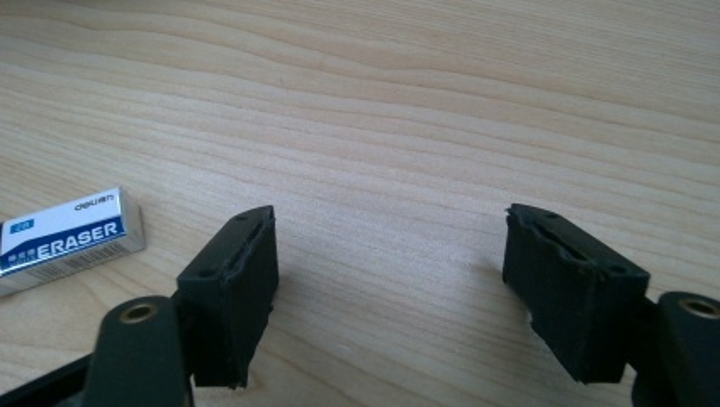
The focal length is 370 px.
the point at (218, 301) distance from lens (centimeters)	6.1
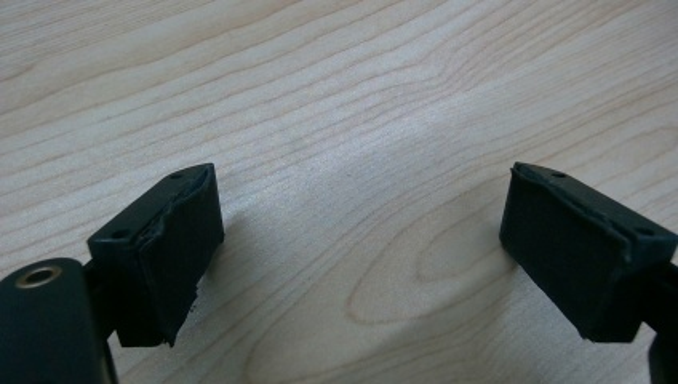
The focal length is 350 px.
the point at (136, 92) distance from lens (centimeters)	12.1
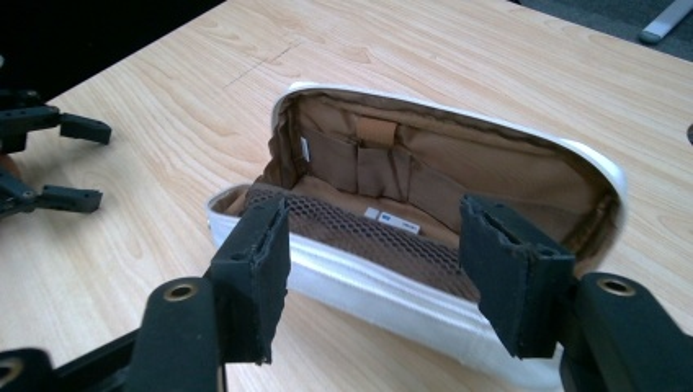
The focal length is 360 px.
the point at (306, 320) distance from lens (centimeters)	24.3
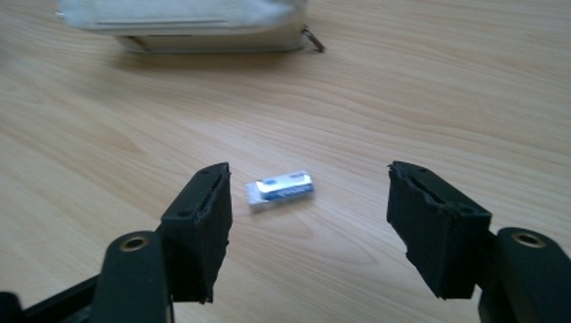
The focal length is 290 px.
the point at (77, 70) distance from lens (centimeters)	31.9
